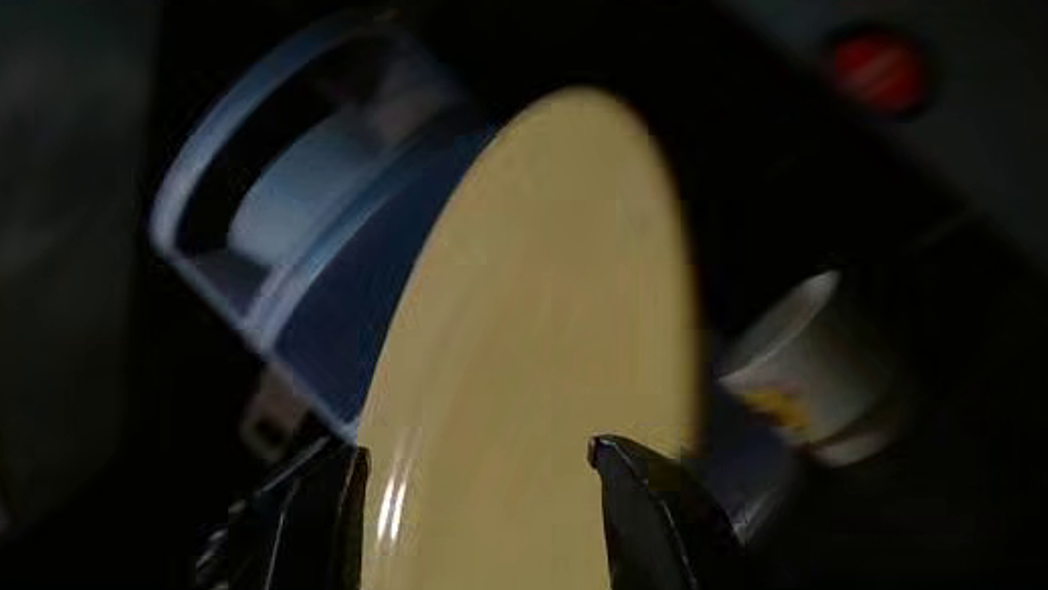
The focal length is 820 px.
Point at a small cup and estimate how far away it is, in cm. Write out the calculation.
Pixel: (810, 366)
Opposite edges: (775, 426), (875, 334)
Size in the image = √((875 - 775)² + (426 - 334)²) = 136 px
True size ≈ 7.1 cm
Depth = focal length × true size / size in the image = 820 × 7.1 / 136 = 42.8 cm
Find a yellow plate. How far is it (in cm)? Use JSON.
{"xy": [540, 336], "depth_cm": 23.6}
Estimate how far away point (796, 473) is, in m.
0.47
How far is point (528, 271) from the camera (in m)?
0.24
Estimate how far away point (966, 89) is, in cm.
29.0
